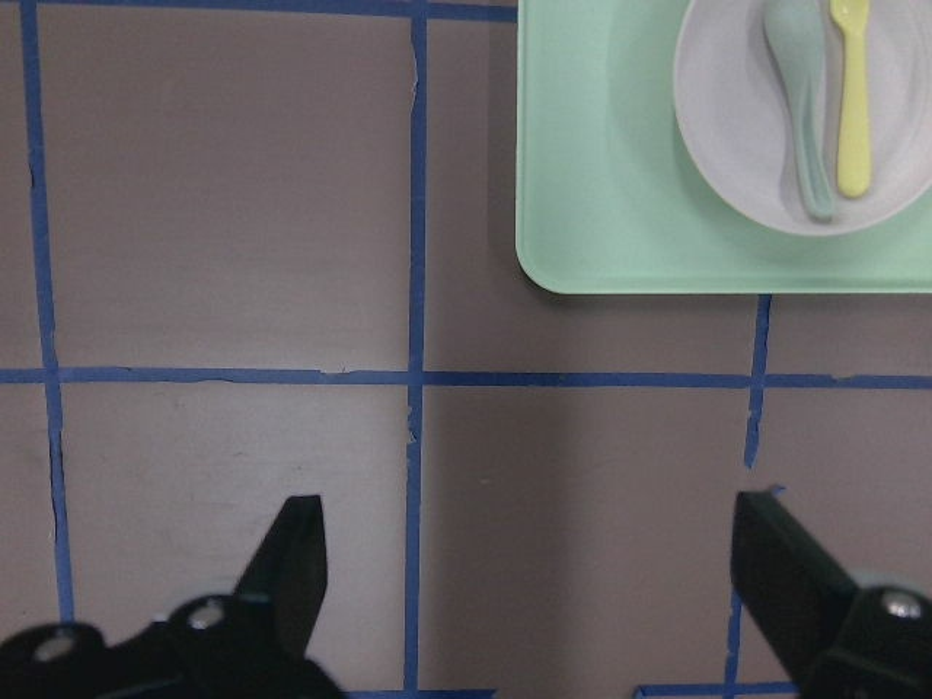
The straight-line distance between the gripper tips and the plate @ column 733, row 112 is 36.8 cm.
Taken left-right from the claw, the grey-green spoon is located 18.1 cm to the right.
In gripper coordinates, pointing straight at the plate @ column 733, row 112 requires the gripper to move up.
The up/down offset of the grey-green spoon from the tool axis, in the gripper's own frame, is 17.9 cm up.
